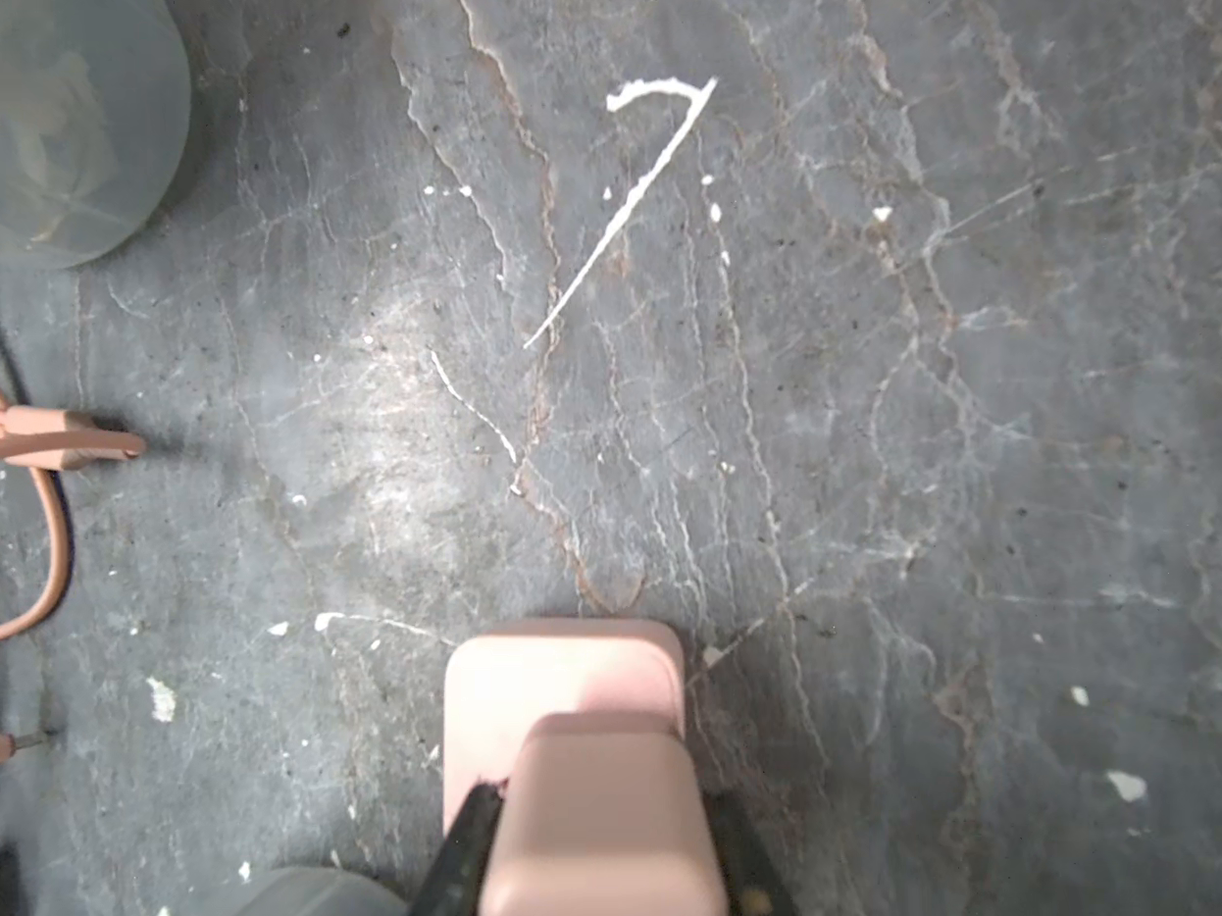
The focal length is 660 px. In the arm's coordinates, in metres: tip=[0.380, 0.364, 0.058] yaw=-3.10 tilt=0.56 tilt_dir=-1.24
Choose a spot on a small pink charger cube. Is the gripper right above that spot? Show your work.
Small pink charger cube: at (597, 853)
Where the gripper would land: (619, 818)
Error right in the image ≈ 0.003 m
Error up in the image ≈ 0.010 m, after correcting for the viewing angle (in raw pixels, the point is below the landing spot)
Image right, in the arm's axes = (cos(yaw), sin(yaw)) = (cos(-3.10), sin(-3.10)) = (-0.999, -0.042)
Image up, in the arm's axes = (-sin(yaw), cos(yaw)) = (0.042, -0.999)
Move = error right * image right + error up * image up = 0.003 * (-0.999, -0.042) + 0.010 * (0.042, -0.999) = (-0.003, -0.010) m
Goal = tip + move = (0.380, 0.364) + (-0.003, -0.010) = (0.377, 0.354) m
Distance to move = sqrt((-0.003)^2 + (-0.010)^2) = 0.010 m
Lined up (within 0.02 m)? 0.010 < 0.02, so yes
